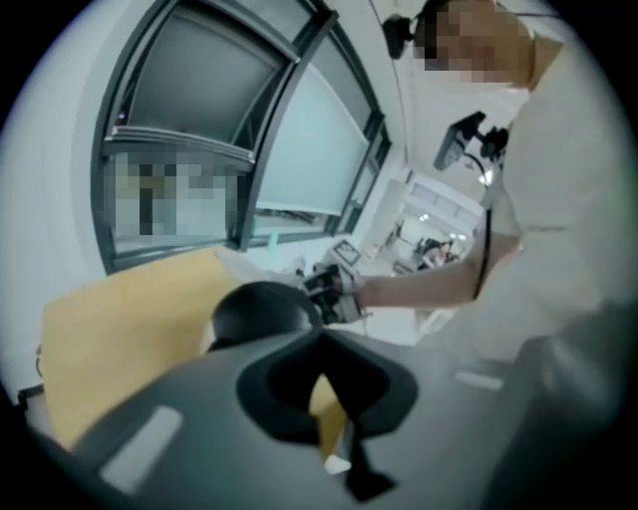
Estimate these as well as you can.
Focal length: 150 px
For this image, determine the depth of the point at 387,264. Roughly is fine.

I'd say 3.4 m.

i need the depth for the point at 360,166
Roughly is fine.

Approximately 1.9 m.

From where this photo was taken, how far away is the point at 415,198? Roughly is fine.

Maybe 5.3 m.

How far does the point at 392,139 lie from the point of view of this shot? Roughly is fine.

Estimated at 2.2 m.

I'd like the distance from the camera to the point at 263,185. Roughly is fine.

It's about 1.0 m away.

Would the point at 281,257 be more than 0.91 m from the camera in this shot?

yes

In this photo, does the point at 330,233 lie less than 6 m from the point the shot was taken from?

yes

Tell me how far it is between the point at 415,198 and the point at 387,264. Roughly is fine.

Estimated: 3.9 m.

